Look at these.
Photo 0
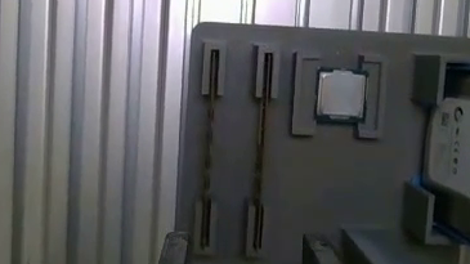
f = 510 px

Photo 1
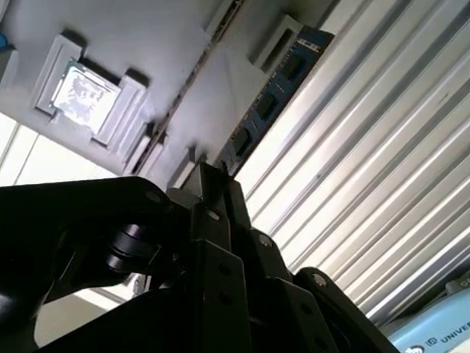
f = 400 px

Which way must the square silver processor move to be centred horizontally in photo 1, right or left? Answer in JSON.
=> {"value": "right"}
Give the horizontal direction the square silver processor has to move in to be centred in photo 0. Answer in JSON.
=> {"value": "left"}
